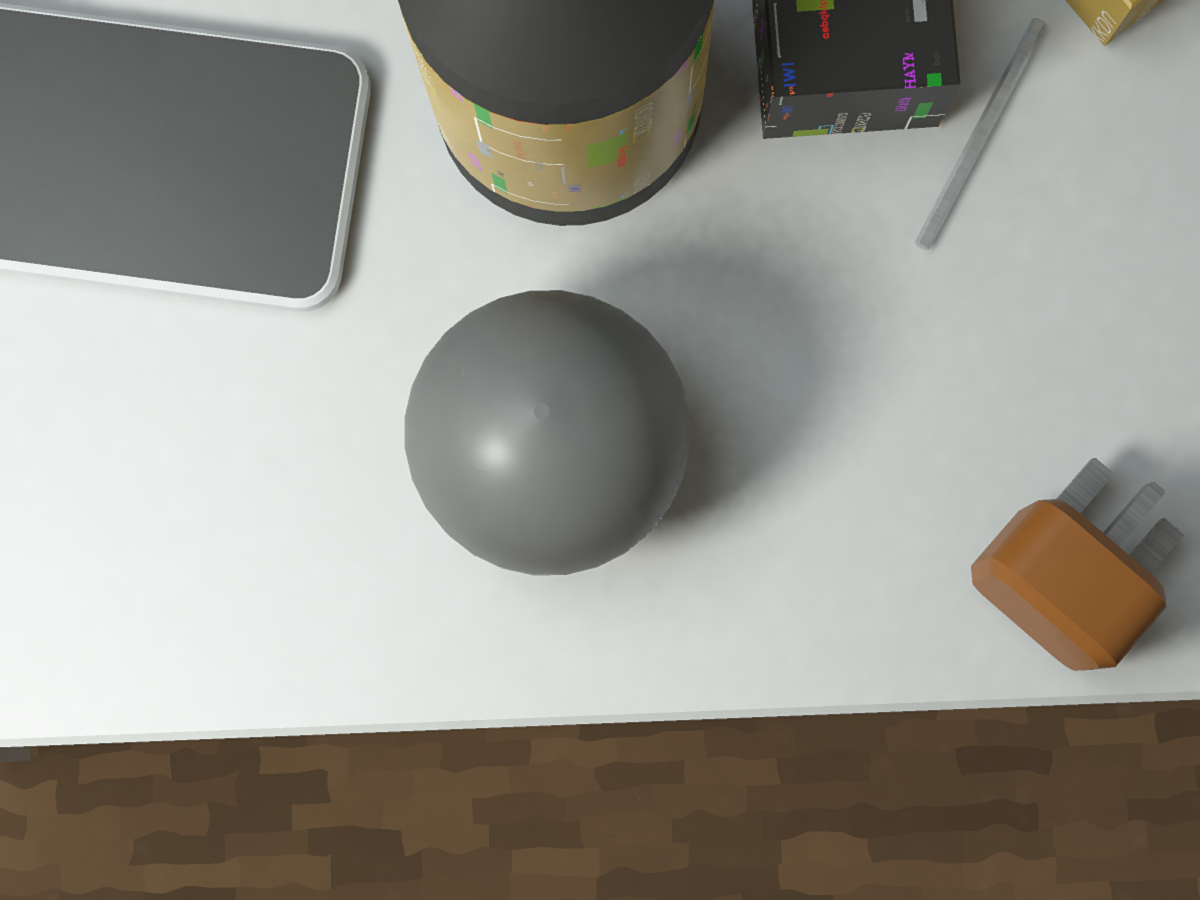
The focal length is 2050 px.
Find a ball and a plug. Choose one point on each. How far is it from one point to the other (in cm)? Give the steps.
Ball: at (547, 432), depth ~ 44.5 cm
Plug: at (1078, 573), depth ~ 46.4 cm
Offset in the image plane ~ 12.4 cm
Depth offset = 46.4 - 44.5 = 1.9 cm
Distance = sqrt(offset in the image plane**2 + depth offset**2) = sqrt(12.4**2 + 1.9**2) = 12.5 cm
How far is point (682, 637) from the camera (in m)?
0.50
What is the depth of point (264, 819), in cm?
135.6
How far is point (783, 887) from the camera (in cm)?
134.5
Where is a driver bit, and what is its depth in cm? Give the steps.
Pixel: (980, 134)
Opposite edges: (921, 247), (1040, 19)
Apparent size = sqrt((1040 - 921)**2 + (247 - 19)**2) = 257 px
Real size ~ 6.7 cm
Distance from the camera = focal length * real size / apparent size = 2050 * 6.7 / 257 = 53.4 cm
